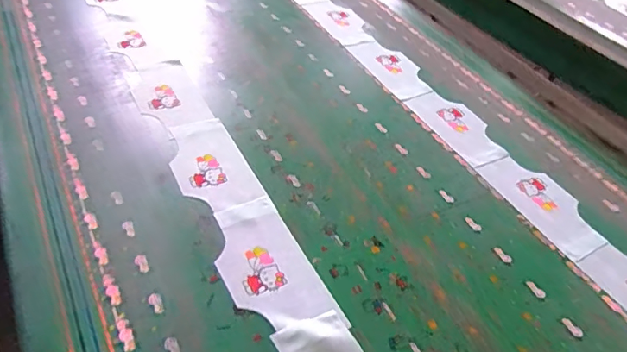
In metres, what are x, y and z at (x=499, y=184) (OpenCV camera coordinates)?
(0.378, 0.017, 1.008)

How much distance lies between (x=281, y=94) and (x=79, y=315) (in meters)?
0.640

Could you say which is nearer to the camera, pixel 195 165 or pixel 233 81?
pixel 195 165

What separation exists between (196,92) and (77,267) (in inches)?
19.72

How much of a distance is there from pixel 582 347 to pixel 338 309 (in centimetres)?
37.6

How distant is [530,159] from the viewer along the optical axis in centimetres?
107.8

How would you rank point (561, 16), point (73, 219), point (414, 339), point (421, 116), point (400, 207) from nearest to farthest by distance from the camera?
point (414, 339), point (73, 219), point (400, 207), point (421, 116), point (561, 16)

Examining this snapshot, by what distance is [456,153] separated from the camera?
1.067 meters

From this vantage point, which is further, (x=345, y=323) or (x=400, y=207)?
(x=400, y=207)

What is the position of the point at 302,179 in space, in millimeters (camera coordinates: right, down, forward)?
(-21, 6, 952)

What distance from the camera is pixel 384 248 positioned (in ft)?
2.773

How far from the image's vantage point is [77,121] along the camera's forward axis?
984 mm

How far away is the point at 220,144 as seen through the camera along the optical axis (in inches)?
38.92

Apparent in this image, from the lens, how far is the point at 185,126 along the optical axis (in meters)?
1.010

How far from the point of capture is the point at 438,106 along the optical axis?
118.7cm

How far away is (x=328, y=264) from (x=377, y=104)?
1.628ft

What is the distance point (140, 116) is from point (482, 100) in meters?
0.797

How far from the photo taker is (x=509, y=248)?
88.3cm

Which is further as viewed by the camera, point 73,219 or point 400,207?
point 400,207

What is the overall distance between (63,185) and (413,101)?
77.4 centimetres

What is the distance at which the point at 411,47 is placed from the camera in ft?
4.565

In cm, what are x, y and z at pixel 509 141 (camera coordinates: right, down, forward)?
(44.0, -7.9, 111.5)

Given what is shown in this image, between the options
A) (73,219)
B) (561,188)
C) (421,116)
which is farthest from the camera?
(421,116)
